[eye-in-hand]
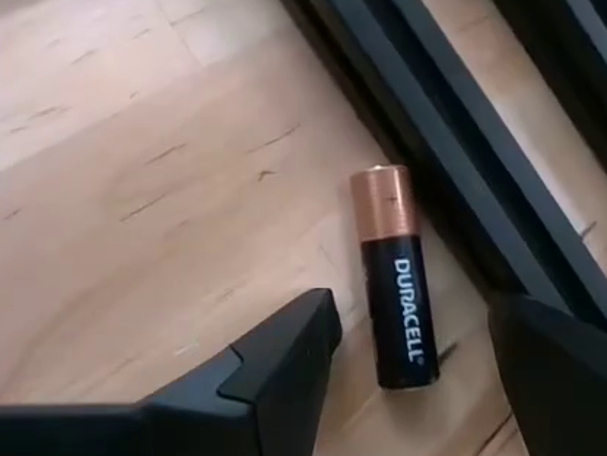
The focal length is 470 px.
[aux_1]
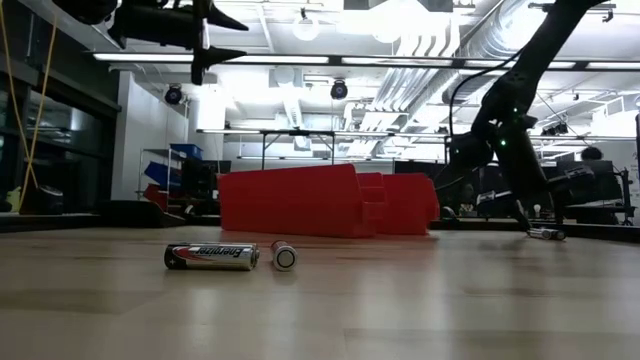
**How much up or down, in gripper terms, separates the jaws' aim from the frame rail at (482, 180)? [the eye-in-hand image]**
up by 1.1 inches

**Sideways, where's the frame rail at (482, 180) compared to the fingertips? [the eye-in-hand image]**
right by 0.6 inches

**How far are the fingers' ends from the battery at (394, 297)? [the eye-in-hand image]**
0.4 inches

